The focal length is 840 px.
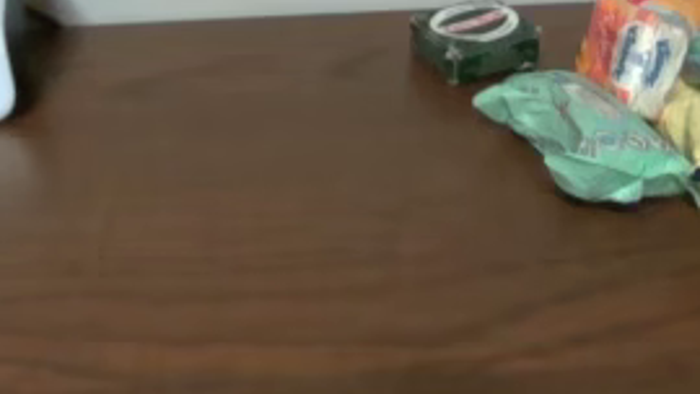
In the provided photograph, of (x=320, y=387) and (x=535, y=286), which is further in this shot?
(x=535, y=286)

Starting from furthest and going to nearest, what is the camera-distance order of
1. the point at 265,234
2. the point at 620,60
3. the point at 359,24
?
the point at 359,24 > the point at 620,60 > the point at 265,234

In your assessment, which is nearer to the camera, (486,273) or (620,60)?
(486,273)

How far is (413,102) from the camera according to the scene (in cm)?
49.8

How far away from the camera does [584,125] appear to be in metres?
0.406

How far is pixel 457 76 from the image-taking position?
1.638 ft

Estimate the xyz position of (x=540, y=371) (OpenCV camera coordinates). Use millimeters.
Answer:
(72, 66, 324)

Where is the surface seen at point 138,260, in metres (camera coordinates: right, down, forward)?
(-0.096, 0.029, 0.385)

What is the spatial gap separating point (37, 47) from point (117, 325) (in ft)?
0.990

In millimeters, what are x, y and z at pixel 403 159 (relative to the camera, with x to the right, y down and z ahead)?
(28, -20, 448)

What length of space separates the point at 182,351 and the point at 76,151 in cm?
17.4

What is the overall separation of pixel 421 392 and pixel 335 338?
0.043 metres

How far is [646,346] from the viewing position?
13.06 inches

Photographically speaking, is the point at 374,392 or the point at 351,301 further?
the point at 351,301

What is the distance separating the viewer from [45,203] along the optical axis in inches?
16.71

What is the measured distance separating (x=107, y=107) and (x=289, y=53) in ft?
0.412

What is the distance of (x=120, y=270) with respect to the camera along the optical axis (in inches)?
14.98

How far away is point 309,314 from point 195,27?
310mm

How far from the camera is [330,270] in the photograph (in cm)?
37.6

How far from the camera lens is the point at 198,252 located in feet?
1.277

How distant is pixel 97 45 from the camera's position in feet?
1.898

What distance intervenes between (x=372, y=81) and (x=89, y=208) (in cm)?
19.1

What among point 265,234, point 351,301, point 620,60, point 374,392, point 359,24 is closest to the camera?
point 374,392
